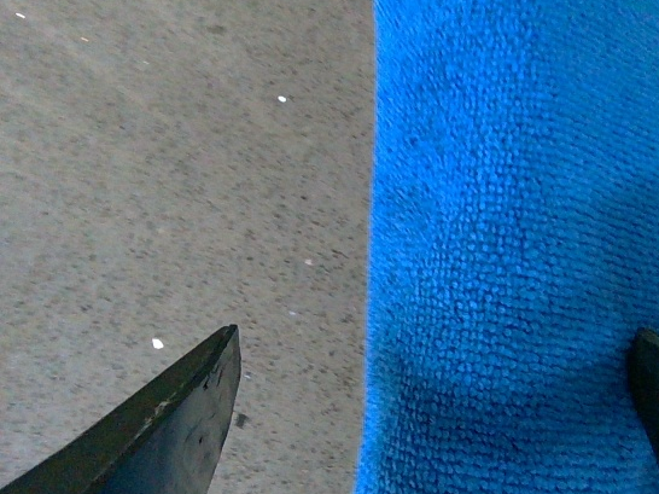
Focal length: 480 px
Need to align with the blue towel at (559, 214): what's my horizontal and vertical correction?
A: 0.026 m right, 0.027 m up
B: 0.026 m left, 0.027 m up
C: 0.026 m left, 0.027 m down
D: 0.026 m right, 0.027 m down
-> A
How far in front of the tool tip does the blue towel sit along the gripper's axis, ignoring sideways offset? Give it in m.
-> 0.008 m.
